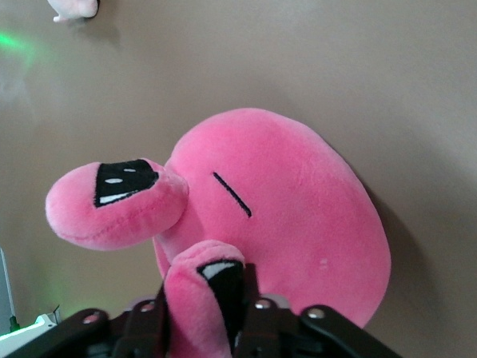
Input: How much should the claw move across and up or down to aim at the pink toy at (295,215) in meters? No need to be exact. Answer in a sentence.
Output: To aim the arm at the pink toy at (295,215), jog it 0.05 metres right and 0.03 metres up.
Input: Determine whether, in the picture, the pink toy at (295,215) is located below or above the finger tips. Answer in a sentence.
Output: The pink toy at (295,215) appears above the finger tips in the picture.
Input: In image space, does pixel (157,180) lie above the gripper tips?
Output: Yes.
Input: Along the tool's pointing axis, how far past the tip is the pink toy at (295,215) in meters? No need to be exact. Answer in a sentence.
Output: Moving straight along its axis, the tool tip reaches the level of the pink toy at (295,215) after 0.02 metres.
